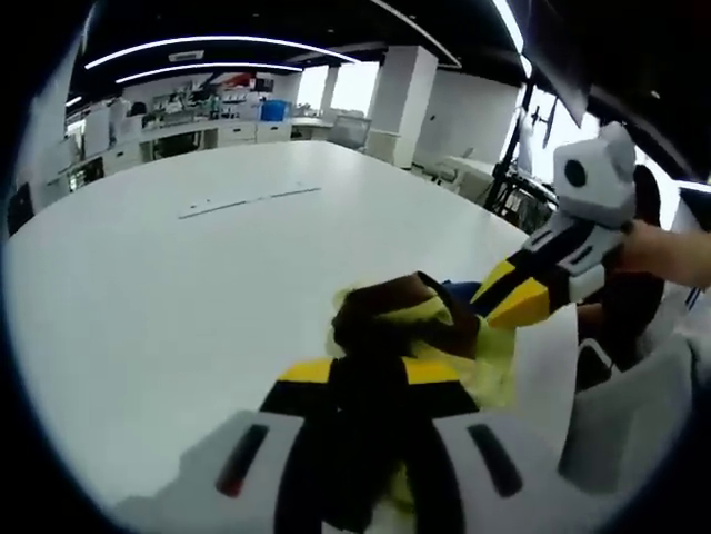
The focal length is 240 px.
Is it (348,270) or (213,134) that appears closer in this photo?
(348,270)

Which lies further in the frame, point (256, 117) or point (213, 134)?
point (256, 117)

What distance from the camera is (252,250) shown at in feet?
0.902

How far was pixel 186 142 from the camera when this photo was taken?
2006 millimetres

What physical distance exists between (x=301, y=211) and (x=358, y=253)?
14.1cm

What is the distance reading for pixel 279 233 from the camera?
31.9 centimetres

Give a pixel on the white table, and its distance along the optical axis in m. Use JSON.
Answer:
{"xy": [167, 289], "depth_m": 0.187}

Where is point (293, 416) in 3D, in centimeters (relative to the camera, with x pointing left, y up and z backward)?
(2.4, -5.2, -6.4)

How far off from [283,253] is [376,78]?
591.6cm

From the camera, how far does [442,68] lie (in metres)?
3.647

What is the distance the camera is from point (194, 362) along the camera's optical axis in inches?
5.59

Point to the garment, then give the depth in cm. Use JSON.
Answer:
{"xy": [428, 328], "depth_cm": 12.9}

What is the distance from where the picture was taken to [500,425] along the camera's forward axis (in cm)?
5.3

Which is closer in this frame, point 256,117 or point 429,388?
point 429,388

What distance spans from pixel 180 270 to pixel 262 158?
1.840 feet

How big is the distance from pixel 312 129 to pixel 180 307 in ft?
10.345

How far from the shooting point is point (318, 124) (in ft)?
8.119

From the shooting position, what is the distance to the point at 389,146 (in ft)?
11.949

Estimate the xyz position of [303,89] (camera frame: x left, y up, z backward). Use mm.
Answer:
(1914, 5351, -5688)
